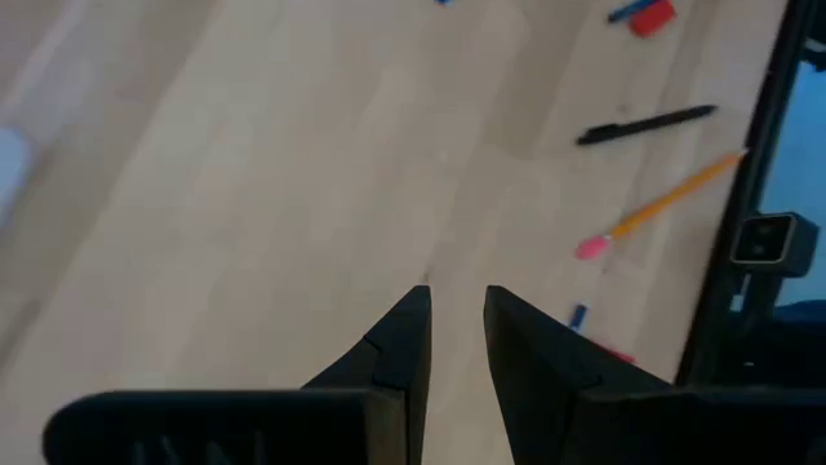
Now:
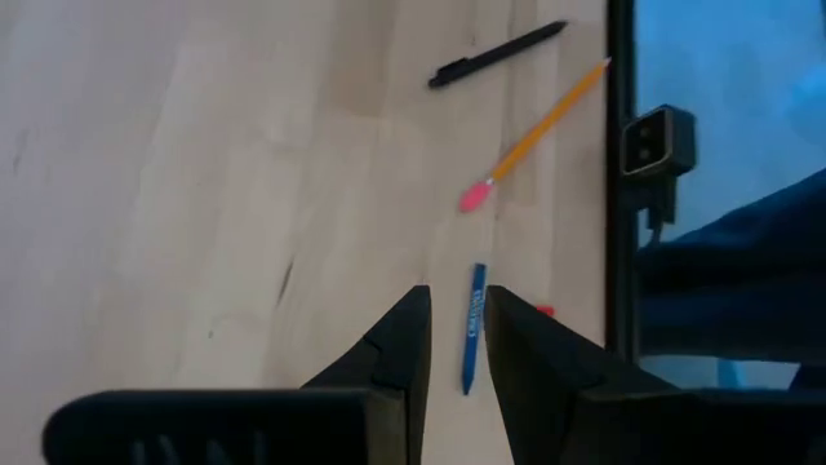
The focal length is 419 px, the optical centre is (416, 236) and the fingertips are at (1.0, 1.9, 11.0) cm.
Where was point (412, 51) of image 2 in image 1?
[571, 109]
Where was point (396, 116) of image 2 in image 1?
[542, 165]
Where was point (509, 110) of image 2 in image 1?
[639, 178]
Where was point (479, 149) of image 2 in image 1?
[603, 206]
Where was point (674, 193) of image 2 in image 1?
[777, 292]
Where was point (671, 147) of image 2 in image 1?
[786, 253]
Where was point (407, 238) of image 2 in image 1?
[526, 270]
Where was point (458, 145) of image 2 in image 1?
[588, 200]
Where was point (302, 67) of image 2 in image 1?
[474, 109]
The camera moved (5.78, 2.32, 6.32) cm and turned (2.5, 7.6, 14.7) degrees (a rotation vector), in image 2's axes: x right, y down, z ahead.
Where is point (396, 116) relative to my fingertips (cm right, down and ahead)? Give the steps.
In image 1: (542, 165)
Lens distortion: small
With the camera's turn undone = (542, 165) rotated by (-2.5, -7.6, -14.7) degrees = (464, 164)
Parallax in x = 464 − 396 = 68 px
Pixels from centre = 464 − 416 = 48 px
Depth = (focal length × move right − pixels from centre × move ahead) / parallax = (419 × 5.78 − 48 × 6.32) / 68 = (2421.82 − 303.36) / 68 = 2118.46 / 68 = 31.2 cm
Right of the camera = (x − centre x) × depth / focal length = (396 − 416) × 31.2 / 419 = -1.5 cm
Down from the camera = (y − centre y) × depth / focal length = (116 − 236) × 31.2 / 419 = -8.9 cm
From the fingertips = (right, down, depth) − fingertips = (-1.5, -8.9, 31.2) − (1.0, 1.9, 11.0) = (-2.5, -10.8, 20.2) cm
Would closing now pinch that exact spot? no
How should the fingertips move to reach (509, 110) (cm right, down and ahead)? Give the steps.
In image 1: (639, 178)
Lens distortion: small
With the camera's turn undone = (639, 178) rotated by (-2.5, -7.6, -14.7) degrees = (553, 155)
Parallax in y = 155 − 110 = 45 px
Pixels from centre = 155 − 236 = -81 px
Depth = (focal length × move down − pixels from centre × move ahead) / parallax = (419 × 2.32 − (-81) × 6.32) / 45 = (972.08 − (-511.92)) / 45 = 1484 / 45 = 33.0 cm
Right of the camera = (x − centre x) × depth / focal length = (509 − 416) × 33.0 / 419 = 7.3 cm
Down from the camera = (y − centre y) × depth / focal length = (110 − 236) × 33.0 / 419 = -9.9 cm
From the fingertips = (right, down, depth) − fingertips = (7.3, -9.9, 33.0) − (1.0, 1.9, 11.0) = (6.3, -11.8, 22.0) cm
Would closing now pinch that exact spot? no
